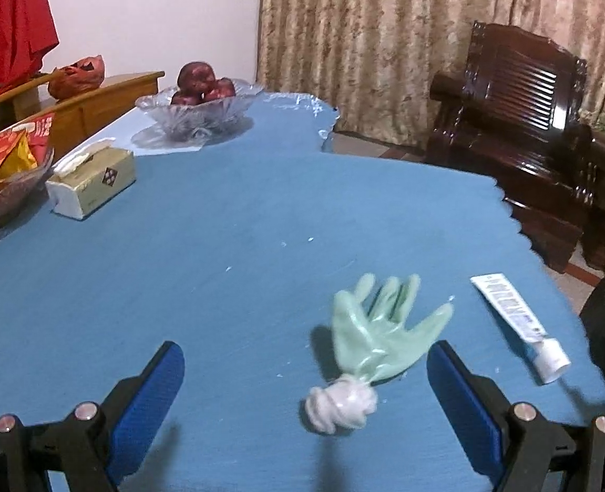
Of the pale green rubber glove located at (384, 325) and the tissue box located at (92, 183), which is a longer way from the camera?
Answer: tissue box
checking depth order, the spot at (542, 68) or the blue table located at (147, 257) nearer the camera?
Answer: blue table located at (147, 257)
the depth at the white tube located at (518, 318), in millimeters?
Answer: 247
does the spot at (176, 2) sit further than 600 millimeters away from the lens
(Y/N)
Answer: Y.
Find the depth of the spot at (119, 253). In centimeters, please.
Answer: 31.2
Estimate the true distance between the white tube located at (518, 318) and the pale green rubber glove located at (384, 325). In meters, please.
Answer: 0.145
